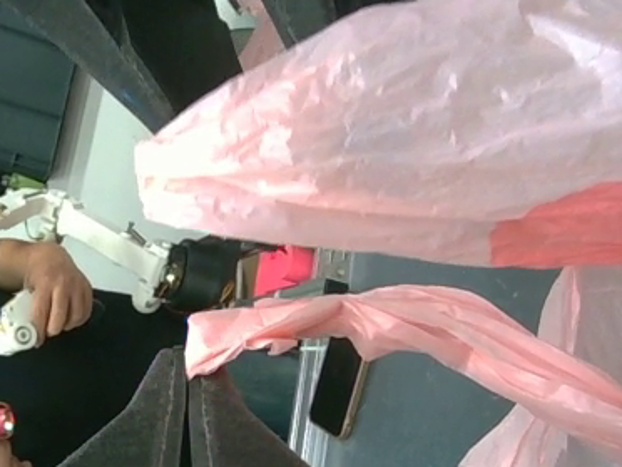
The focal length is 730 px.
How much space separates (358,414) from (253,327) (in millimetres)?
648

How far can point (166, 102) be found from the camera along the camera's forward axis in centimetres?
15.8

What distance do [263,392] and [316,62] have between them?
1.048m

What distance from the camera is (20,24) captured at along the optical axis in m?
2.118

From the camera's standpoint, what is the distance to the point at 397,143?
0.124 meters

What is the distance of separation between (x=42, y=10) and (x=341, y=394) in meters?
0.671

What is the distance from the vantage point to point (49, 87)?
2127 millimetres

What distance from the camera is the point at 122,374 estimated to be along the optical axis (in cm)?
109.0

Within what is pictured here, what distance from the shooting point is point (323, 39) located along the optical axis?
0.406 feet

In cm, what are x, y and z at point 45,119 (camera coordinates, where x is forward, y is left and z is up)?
(210.6, 80.0, 34.5)

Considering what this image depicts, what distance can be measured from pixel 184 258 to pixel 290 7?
37.37 inches

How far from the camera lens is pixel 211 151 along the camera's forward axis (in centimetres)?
12.3

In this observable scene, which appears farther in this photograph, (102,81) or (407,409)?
(407,409)

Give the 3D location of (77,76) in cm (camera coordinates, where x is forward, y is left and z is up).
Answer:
(222.3, 73.8, 49.7)

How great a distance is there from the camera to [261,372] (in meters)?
1.152
